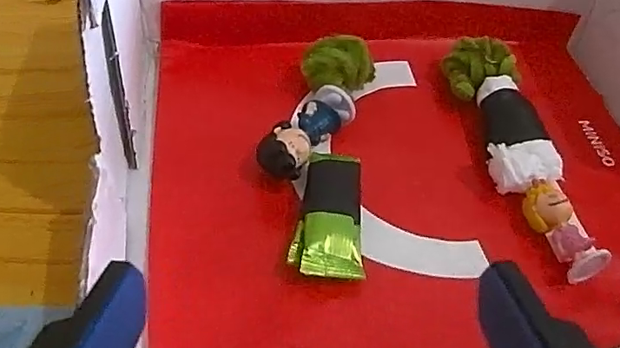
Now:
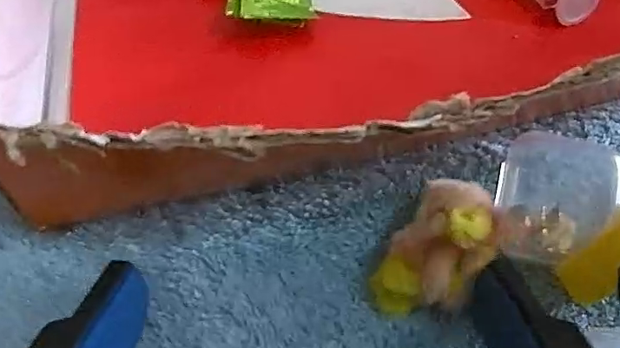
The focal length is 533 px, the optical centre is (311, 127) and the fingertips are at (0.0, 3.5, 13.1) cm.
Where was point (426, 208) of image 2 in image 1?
out of view
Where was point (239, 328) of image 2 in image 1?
out of view
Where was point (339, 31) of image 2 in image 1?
[383, 283]
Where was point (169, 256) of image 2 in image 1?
out of view
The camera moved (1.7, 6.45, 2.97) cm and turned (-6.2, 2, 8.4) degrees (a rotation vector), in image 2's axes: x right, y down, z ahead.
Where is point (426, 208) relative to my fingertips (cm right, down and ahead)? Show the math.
Match in image 1: out of view, so can't triangulate
Depth: about 11.9 cm
Right of the camera = (x - centre x) * depth / focal length = (426 - 311) * 11.9 / 533 = 2.6 cm
Down from the camera = (y - centre y) * depth / focal length = (208 - 127) * 11.9 / 533 = 1.8 cm
From the fingertips = (right, down, depth) - fingertips = (2.6, 1.8, 11.9) - (0.0, 3.5, 13.1) = (2.6, -1.7, -1.2) cm
Between the fingers? no
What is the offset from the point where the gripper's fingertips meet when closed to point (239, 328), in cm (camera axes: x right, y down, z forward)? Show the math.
Match in image 1: out of view, so can't triangulate
Depth: about 11.3 cm
Right of the camera: about -1.6 cm
Down from the camera: about 4.5 cm
From the fingertips = (right, down, depth) - fingertips = (-1.6, 4.5, 11.3) - (0.0, 3.5, 13.1) = (-1.6, 1.0, -1.8) cm
Between the fingers? yes
